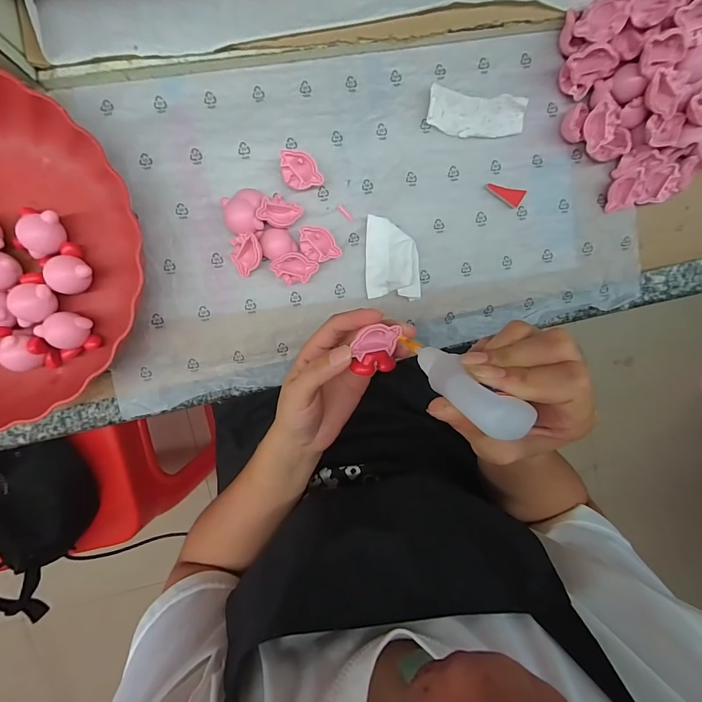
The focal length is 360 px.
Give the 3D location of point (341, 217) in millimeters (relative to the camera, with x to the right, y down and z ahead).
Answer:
(-8, -114, 307)

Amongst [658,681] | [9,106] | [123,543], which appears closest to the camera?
[658,681]

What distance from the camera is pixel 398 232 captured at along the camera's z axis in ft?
0.997

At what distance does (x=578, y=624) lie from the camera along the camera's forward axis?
0.682ft

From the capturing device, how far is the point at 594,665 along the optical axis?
194 mm

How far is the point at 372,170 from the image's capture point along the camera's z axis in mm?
305

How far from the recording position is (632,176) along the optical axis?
0.307 m

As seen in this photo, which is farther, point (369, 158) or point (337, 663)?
point (369, 158)

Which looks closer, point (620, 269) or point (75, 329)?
point (75, 329)

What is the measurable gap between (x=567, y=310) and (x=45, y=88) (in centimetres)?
47.4

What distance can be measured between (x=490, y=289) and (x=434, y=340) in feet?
0.223

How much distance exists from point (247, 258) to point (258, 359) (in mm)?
85

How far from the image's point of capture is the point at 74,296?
28.8 centimetres

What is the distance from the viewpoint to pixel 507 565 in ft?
0.819

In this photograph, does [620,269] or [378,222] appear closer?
[378,222]

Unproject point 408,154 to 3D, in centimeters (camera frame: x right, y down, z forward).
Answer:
(4.9, -16.7, 30.6)

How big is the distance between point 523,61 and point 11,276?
45.1 centimetres

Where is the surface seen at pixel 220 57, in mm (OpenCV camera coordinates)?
(-101, -227, 279)

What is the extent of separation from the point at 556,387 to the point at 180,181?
0.305 metres

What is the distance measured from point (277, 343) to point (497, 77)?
29.7 centimetres

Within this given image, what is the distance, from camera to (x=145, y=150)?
285 millimetres

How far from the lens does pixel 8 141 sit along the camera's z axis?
276mm

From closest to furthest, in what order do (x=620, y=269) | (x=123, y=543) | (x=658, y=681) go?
(x=658, y=681), (x=620, y=269), (x=123, y=543)
